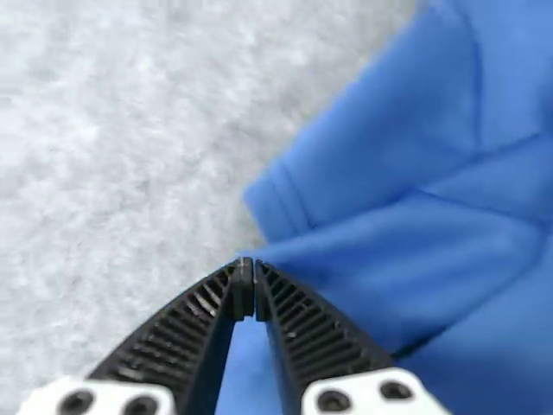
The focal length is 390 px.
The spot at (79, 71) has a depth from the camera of 16.9cm.
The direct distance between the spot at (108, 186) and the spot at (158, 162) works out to 2.3cm.
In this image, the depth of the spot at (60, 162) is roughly 16.7cm.
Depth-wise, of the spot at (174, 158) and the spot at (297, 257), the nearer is the spot at (297, 257).
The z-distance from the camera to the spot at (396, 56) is 12.2cm.
